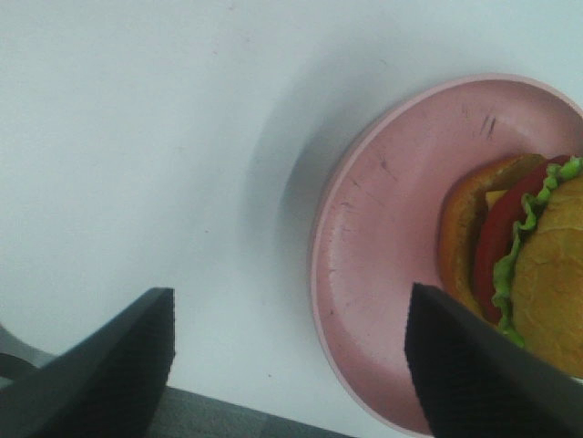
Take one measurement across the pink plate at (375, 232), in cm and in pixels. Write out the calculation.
True size ≈ 18.7 cm
Edges: (340, 380), (504, 75)
Apparent size = √((504 − 340)² + (380 − 75)²) = 346 px
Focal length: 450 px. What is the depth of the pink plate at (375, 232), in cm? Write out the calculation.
Distance from the camera = focal length × true size ÷ apparent size = 450 × 18.7 ÷ 346 = 24.3 cm
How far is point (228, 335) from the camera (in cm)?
25.1
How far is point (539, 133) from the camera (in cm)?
28.8
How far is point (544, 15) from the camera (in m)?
0.29
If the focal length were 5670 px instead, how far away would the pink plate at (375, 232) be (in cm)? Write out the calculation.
Distance from the camera = focal length × true size ÷ apparent size = 5670 × 18.7 ÷ 346 = 306.4 cm
